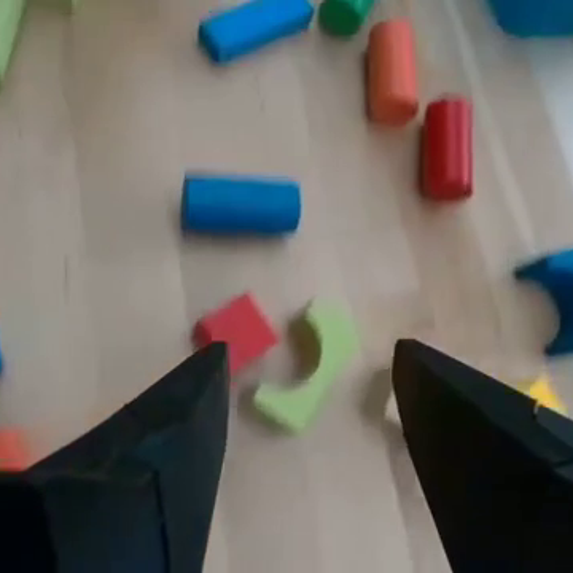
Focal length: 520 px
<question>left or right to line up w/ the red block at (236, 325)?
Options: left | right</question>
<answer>left</answer>
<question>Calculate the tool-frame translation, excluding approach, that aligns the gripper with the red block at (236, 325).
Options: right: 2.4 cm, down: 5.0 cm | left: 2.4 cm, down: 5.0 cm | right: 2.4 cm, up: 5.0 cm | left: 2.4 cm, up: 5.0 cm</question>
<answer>left: 2.4 cm, down: 5.0 cm</answer>
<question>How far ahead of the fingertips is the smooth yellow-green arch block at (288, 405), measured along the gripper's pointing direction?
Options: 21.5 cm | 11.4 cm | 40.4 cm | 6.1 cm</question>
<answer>11.4 cm</answer>
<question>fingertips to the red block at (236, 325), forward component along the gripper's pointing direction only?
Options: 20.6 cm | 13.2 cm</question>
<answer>13.2 cm</answer>
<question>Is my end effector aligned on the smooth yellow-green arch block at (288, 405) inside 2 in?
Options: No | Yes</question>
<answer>No</answer>
